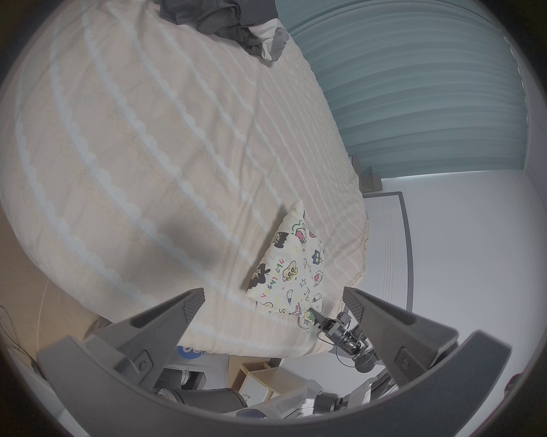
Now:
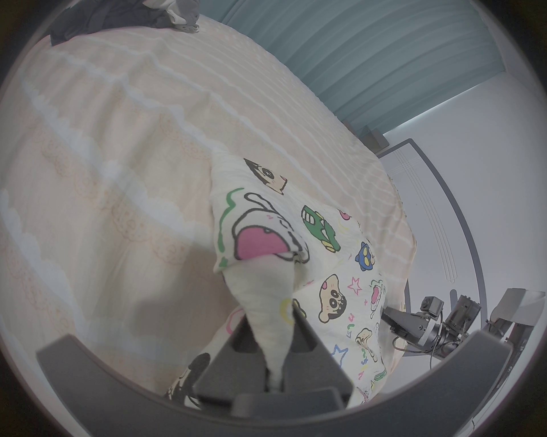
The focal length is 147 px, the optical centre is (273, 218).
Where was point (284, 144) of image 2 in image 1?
[298, 189]
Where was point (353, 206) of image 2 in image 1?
[323, 229]
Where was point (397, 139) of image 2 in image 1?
[390, 187]
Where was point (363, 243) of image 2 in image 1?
[316, 251]
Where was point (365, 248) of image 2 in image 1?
[317, 253]
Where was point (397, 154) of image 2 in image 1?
[384, 199]
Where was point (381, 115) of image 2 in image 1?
[387, 163]
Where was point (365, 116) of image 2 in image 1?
[374, 159]
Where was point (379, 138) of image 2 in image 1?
[375, 181]
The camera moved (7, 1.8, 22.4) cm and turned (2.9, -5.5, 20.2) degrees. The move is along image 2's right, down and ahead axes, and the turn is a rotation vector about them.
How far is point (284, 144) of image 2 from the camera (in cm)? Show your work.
Same point in image 1: (298, 189)
Lens distortion: too large to triangulate
Depth by eye ≈ 21.2 cm
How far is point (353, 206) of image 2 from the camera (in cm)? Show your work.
Same point in image 1: (323, 229)
Lens distortion: too large to triangulate
Depth by eye ≈ 32.0 cm
